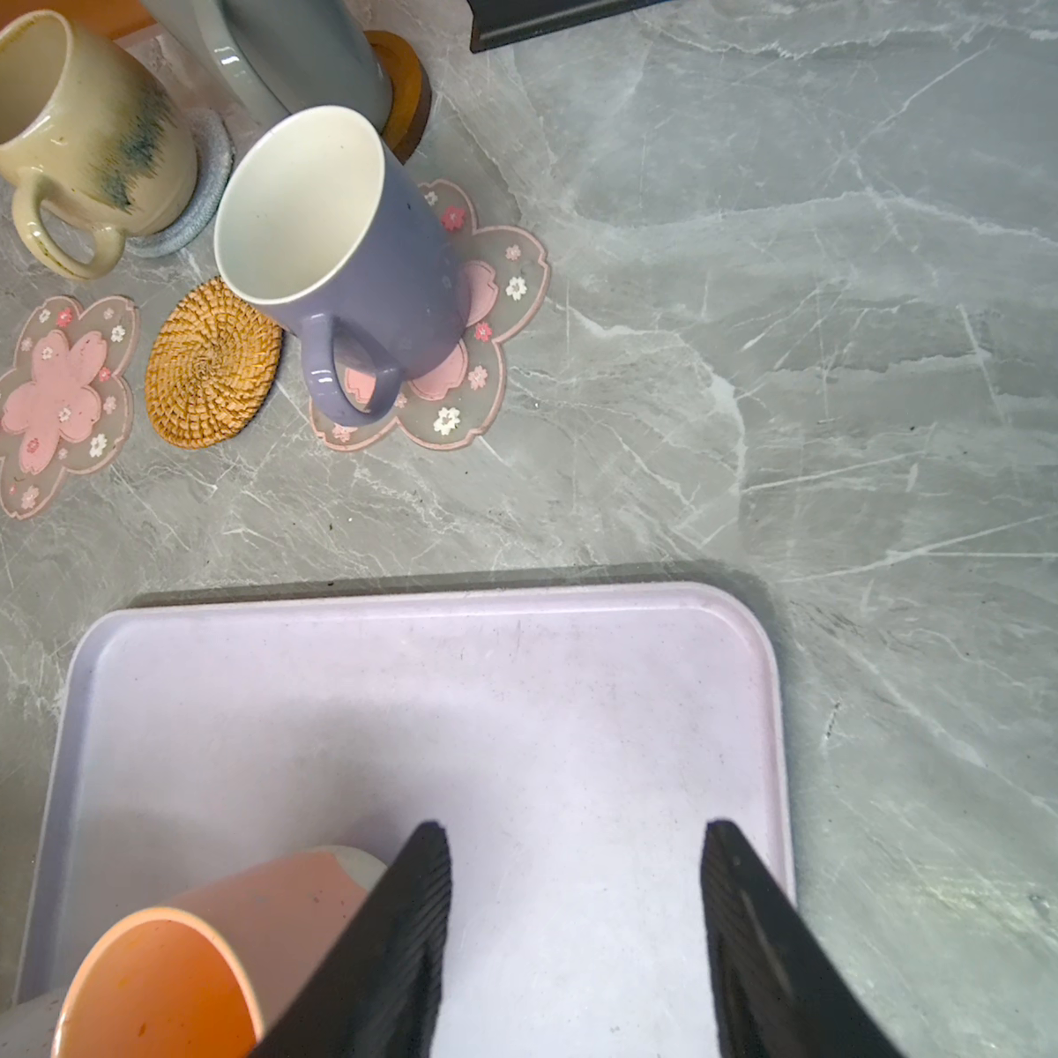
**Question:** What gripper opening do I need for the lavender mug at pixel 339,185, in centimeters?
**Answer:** 8.0 centimeters

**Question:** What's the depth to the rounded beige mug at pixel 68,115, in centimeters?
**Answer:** 32.0 centimeters

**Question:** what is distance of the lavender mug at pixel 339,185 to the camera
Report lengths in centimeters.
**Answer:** 28.3 centimeters

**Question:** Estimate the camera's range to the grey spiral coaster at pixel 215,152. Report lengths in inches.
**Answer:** 16.0 inches

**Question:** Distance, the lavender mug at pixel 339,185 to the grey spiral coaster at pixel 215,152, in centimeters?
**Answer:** 20.3 centimeters

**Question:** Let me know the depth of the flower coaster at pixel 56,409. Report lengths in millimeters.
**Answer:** 406 millimeters

